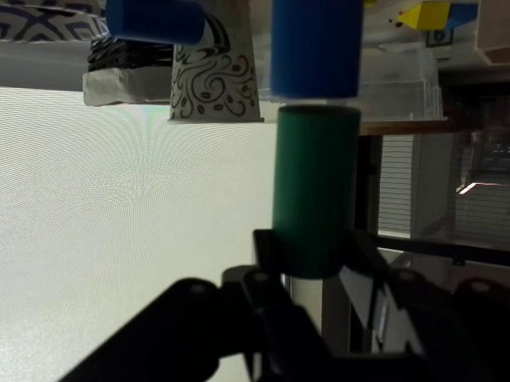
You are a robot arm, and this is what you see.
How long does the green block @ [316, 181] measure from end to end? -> 6.0cm
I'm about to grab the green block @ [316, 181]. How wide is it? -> 2.8cm
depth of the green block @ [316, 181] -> 14.2cm
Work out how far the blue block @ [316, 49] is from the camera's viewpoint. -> 13.3cm
